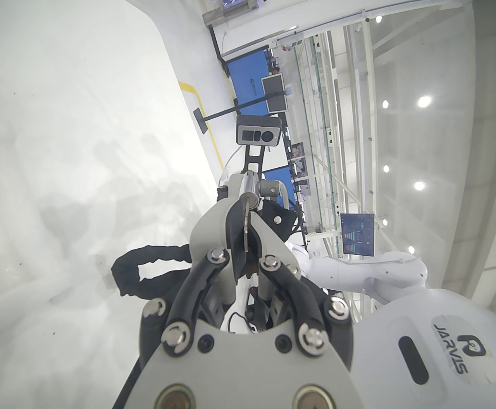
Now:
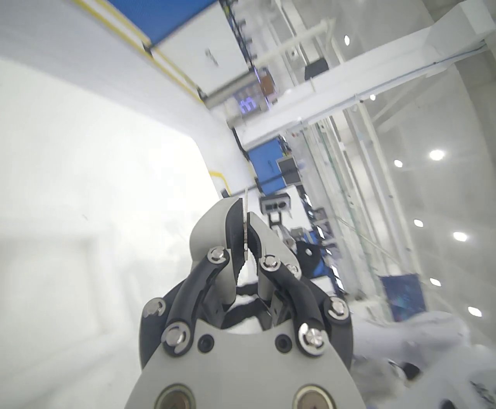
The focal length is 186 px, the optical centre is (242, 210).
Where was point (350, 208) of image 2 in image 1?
[328, 147]
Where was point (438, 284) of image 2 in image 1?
[386, 224]
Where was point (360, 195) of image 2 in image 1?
[340, 133]
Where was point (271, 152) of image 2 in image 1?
[255, 66]
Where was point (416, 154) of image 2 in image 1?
[405, 97]
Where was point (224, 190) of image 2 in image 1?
[197, 110]
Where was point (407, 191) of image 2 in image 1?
[385, 135]
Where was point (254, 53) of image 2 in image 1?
out of view
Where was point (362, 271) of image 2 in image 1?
[324, 207]
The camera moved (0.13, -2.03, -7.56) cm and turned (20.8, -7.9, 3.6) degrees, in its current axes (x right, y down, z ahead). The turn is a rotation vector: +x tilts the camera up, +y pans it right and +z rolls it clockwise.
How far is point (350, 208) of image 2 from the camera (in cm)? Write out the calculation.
Same point in image 1: (328, 147)
Lens distortion: small
Without the rotation = (328, 147) rotated by (-20.8, 7.9, -3.6) degrees = (353, 209)
Disparity in x = 353 - 350 = 3 px, too small to triangulate
Estimated depth ≈ 481.0 cm
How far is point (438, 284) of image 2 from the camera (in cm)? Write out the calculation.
Same point in image 1: (386, 224)
Lens distortion: too large to triangulate
Estimated depth ≈ 361.5 cm
